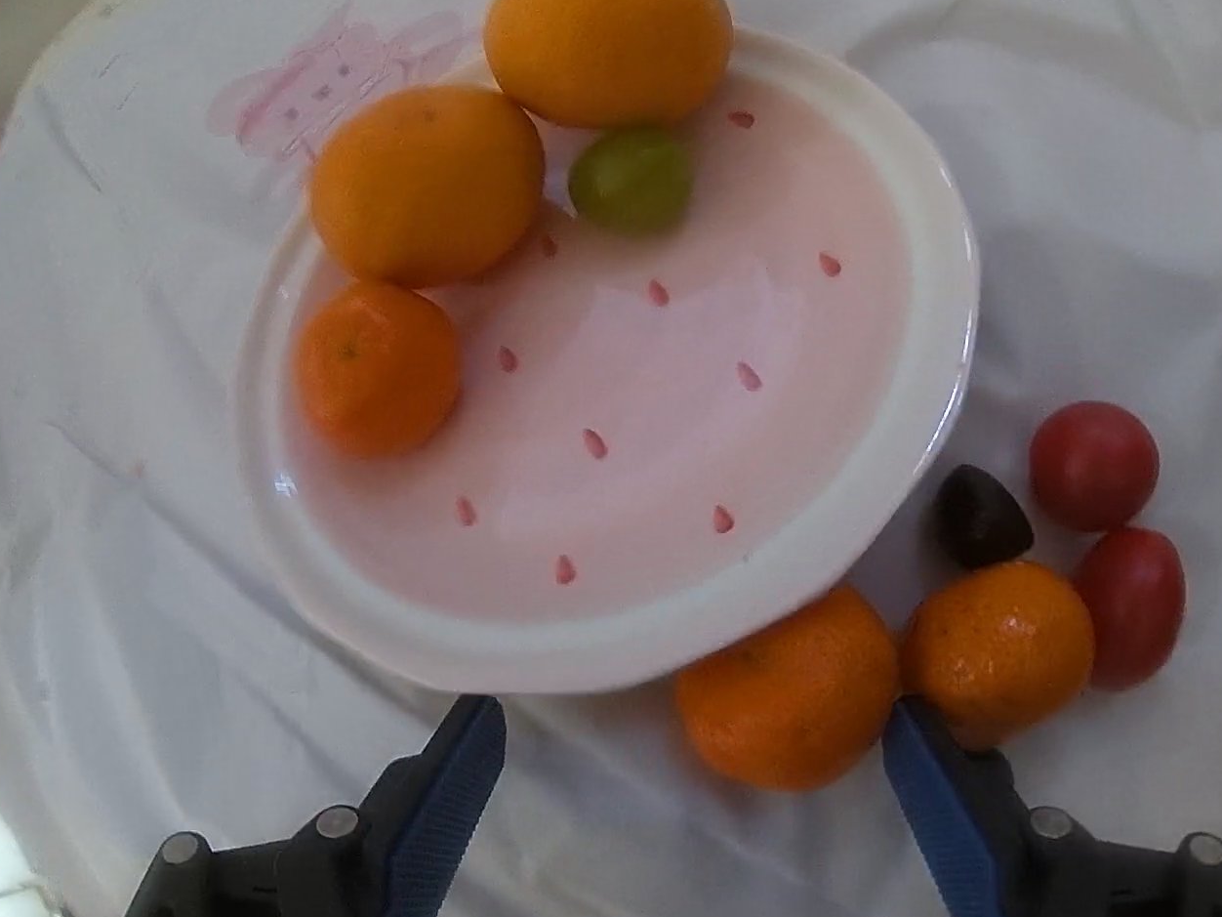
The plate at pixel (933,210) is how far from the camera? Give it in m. Around 0.115 m.
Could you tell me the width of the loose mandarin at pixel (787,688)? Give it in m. Around 0.044 m.
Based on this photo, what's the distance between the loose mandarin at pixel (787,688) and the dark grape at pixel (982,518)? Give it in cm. Around 5.8 cm.
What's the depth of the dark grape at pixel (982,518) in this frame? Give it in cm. Around 12.0 cm.
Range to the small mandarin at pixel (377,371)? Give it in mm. Around 117 mm.
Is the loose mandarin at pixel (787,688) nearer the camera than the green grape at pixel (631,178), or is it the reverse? The loose mandarin.
